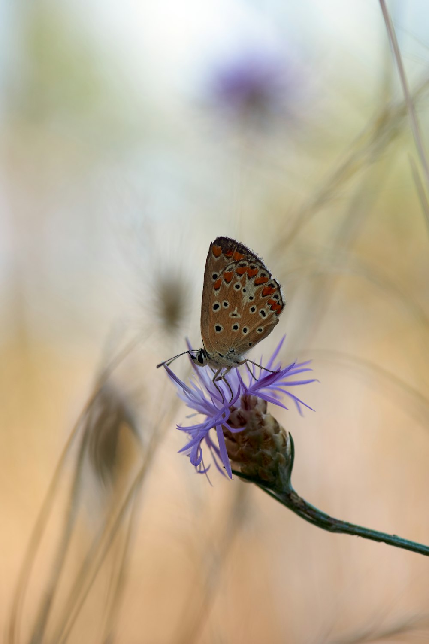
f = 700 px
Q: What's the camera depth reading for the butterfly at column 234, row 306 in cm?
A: 9.0 cm
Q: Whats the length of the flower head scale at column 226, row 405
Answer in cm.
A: 2.0 cm
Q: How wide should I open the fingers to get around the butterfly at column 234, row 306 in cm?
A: 1.0 cm
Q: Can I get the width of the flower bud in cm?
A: 0.8 cm
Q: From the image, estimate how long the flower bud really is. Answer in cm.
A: 1.2 cm
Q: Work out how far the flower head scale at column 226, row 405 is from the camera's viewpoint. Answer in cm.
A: 8.6 cm
